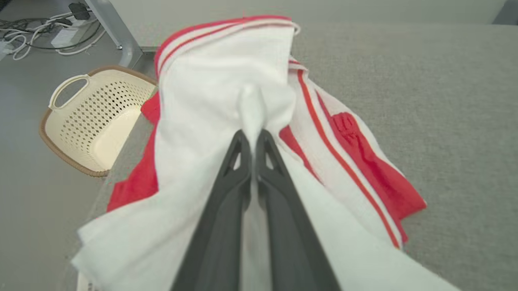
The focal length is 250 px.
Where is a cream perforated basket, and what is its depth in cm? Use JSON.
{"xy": [96, 118], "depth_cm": 66.5}
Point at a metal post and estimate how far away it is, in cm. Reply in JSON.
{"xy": [96, 1], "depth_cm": 68.0}
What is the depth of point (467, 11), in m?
0.501
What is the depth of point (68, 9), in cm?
120.1
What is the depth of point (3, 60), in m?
1.074
